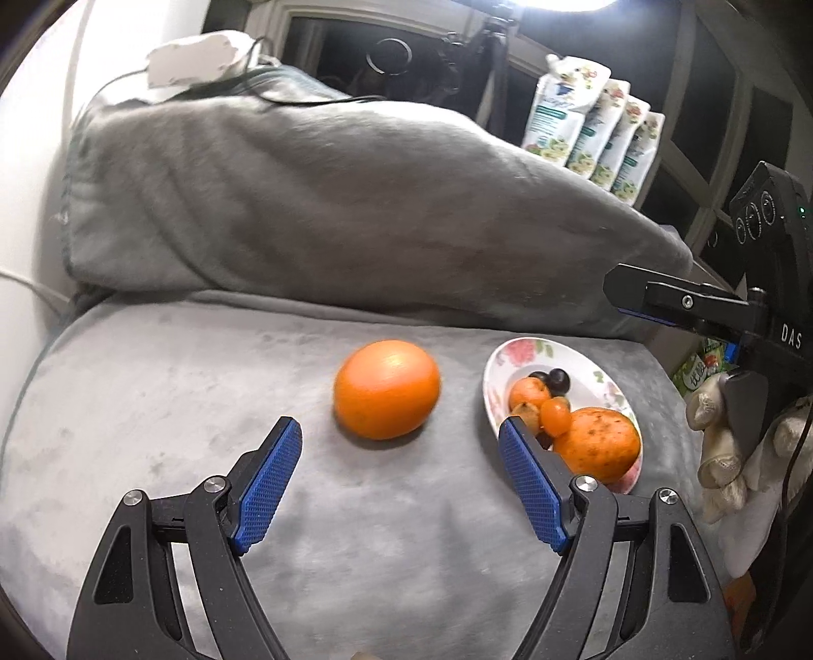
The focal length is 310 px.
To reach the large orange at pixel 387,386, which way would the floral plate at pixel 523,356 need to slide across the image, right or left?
Left.
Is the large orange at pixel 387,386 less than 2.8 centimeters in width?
No.
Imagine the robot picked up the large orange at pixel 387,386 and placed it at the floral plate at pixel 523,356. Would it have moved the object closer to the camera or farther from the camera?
Farther.
